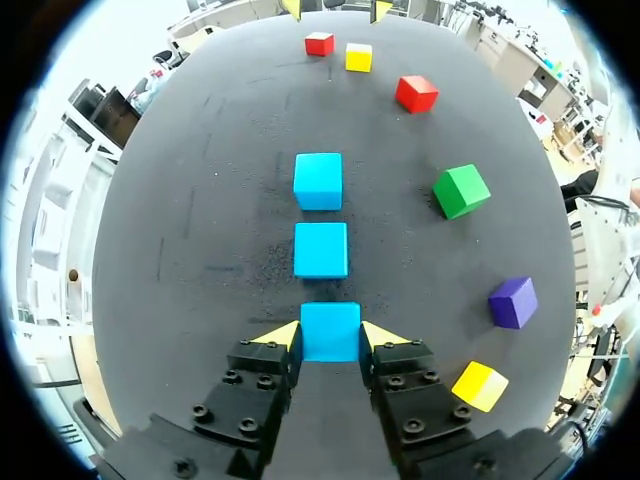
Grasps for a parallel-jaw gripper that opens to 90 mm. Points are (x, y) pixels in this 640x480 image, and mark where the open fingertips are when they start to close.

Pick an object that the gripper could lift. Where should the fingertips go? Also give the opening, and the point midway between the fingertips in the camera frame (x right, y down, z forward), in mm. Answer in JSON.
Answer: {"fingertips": [[286, 189], [356, 188]], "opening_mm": 52, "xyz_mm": [-7, -41, 150]}

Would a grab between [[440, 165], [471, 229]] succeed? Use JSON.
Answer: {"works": true}

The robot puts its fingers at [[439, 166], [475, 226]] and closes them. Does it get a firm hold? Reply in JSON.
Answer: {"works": true}

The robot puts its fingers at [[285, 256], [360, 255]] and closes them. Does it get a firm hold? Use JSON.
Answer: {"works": true}

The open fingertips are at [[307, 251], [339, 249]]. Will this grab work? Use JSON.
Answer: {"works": false, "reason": "too_narrow"}

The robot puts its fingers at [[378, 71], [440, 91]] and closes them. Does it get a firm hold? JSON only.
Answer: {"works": false, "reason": "misses"}

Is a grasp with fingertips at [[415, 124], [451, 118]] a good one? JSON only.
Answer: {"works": false, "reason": "misses"}

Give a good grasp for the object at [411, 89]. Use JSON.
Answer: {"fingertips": [[381, 84], [447, 107]]}

